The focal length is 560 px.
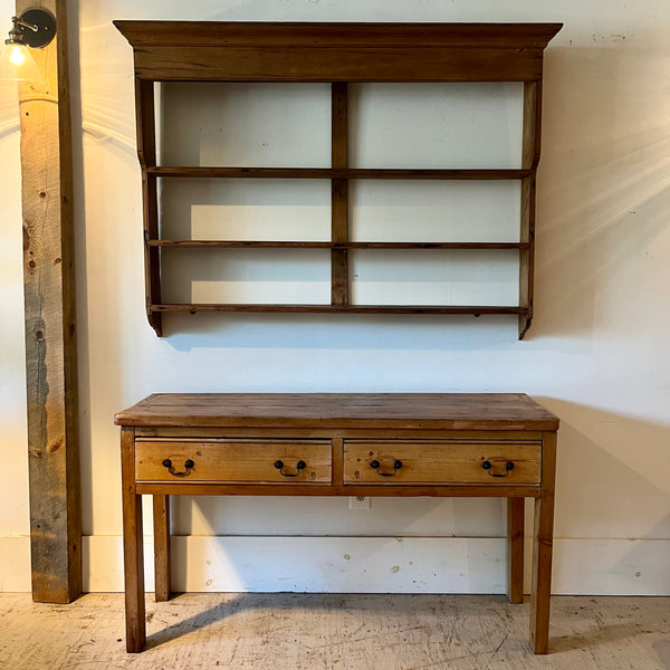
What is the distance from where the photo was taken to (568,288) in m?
2.21

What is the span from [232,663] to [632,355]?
1859 mm

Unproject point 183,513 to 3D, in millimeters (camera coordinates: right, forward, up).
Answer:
(-618, 2281, -727)

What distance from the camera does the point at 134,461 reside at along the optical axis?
184 cm

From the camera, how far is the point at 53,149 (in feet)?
6.92

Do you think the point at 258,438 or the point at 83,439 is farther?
the point at 83,439

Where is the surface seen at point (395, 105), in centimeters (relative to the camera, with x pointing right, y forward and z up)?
(24, 217, 89)

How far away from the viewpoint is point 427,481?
1822mm

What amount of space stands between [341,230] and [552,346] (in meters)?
0.96

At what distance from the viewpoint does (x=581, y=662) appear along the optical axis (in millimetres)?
1859

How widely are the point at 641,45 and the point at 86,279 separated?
233 centimetres

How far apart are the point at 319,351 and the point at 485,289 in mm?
702

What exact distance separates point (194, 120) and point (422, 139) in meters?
0.89

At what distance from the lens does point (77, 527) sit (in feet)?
7.36

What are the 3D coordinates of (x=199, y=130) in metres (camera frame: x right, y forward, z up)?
(-0.53, 2.18, 0.80)

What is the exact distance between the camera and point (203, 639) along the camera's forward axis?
1.96 m

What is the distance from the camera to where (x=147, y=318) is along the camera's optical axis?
7.01ft

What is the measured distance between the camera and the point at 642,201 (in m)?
2.18

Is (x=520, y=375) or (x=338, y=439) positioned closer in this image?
(x=338, y=439)

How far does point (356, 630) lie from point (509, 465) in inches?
33.0

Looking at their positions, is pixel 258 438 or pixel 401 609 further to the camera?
pixel 401 609
